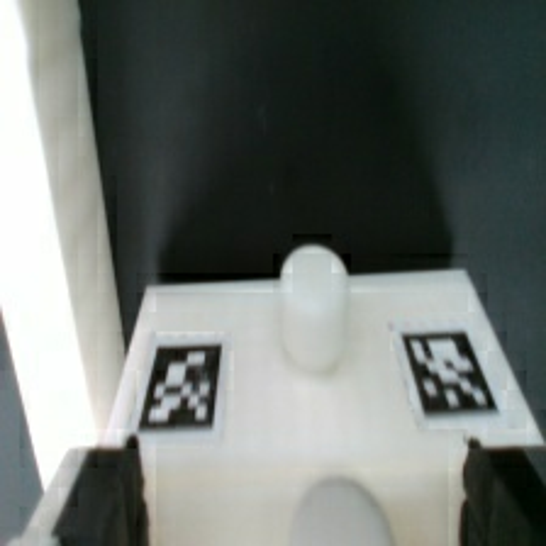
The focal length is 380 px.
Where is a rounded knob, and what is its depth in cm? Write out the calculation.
Pixel: (310, 305)
Endpoints: (281, 308), (347, 308)
Size in pixels = 347 − 281 = 66 px
Physical size ≈ 1.7 cm
Distance from the camera = focal length × physical size / size in pixels = 380 × 1.7 / 66 = 9.8 cm
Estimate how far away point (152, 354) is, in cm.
10.2
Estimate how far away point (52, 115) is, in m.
0.10
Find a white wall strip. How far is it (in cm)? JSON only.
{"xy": [49, 244], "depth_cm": 10.1}
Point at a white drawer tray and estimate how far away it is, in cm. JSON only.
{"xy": [305, 403], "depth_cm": 9.4}
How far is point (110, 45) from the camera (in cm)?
11.6
